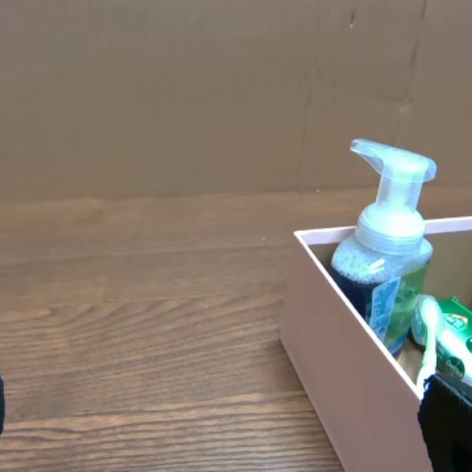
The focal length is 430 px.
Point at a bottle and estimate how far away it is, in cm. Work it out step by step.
Position in the image: (380, 256)
Edge pixels: (344, 241), (431, 256)
Apparent size = sqrt((431 - 344)**2 + (256 - 241)**2) = 88 px
Real size ~ 5.9 cm
Distance from the camera = focal length * real size / apparent size = 430 * 5.9 / 88 = 28.8 cm
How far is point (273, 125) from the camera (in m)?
0.596
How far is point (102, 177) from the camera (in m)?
0.596
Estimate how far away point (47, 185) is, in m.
0.590
